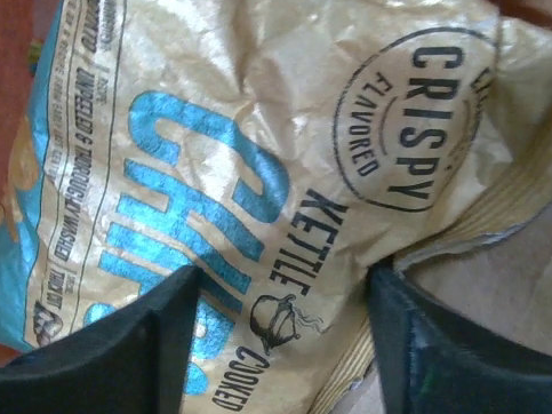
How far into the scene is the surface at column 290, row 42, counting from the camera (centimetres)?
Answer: Approximately 11.1 centimetres
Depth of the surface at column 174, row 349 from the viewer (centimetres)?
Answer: Approximately 11.2 centimetres
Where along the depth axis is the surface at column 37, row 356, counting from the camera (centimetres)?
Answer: Approximately 7.8 centimetres
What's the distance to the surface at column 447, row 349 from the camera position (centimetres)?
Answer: Approximately 7.8 centimetres
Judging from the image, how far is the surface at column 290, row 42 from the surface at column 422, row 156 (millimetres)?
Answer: Approximately 43 millimetres
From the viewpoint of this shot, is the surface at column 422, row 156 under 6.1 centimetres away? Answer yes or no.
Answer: No
